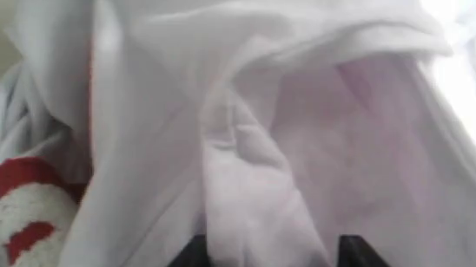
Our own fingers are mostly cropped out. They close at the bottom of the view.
**Determine if the red lettering at pixel [31, 227] is positioned left of the end effector. Yes or no?**
Yes.

**I'd like the distance from the camera to the red lettering at pixel [31, 227]. I need it in centimeters. Leave out the unit.**
13.9

